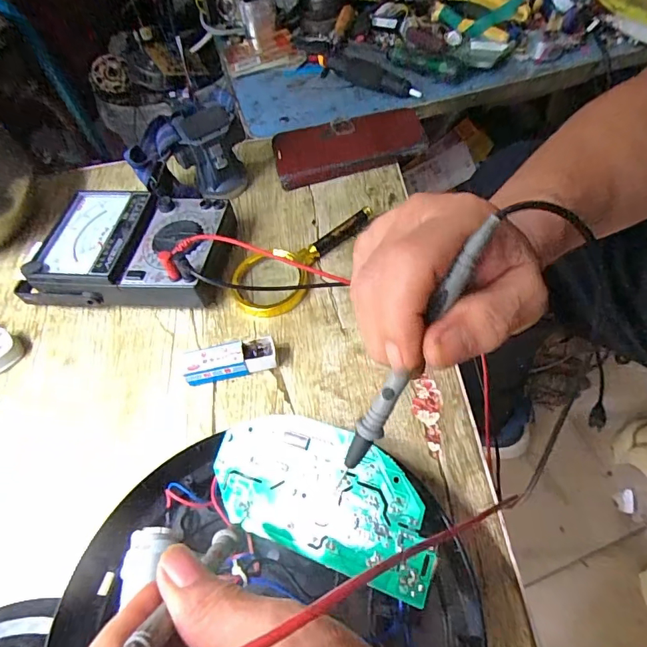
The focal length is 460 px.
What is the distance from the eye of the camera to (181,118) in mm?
440

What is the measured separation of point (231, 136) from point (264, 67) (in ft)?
0.878

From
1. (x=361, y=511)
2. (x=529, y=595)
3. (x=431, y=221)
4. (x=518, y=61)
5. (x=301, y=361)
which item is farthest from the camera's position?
(x=529, y=595)

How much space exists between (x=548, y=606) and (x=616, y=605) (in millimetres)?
93

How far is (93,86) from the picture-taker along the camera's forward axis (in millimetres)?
866

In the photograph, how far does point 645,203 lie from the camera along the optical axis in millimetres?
317

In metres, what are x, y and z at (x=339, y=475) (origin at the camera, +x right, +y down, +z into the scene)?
(0.010, 0.090, 0.271)

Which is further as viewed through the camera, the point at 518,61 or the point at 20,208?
the point at 518,61

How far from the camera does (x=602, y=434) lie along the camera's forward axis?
771 mm

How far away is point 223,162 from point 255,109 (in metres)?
0.176

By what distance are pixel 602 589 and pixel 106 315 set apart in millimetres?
760

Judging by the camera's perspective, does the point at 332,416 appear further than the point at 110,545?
Yes

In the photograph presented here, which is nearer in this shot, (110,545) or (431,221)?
(431,221)

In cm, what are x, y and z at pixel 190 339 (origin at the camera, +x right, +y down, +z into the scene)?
(-11.7, 1.4, 39.8)

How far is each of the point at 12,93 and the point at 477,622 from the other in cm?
77.6

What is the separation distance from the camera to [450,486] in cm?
30.4

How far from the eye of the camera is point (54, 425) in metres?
0.366

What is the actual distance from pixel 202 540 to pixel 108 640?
14.3 centimetres

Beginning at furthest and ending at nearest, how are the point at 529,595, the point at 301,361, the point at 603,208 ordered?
1. the point at 529,595
2. the point at 301,361
3. the point at 603,208

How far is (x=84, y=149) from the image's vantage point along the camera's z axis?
70.4 cm

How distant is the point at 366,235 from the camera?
0.788ft

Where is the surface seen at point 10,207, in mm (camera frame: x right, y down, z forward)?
(-327, -121, 476)

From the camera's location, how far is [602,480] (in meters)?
0.740
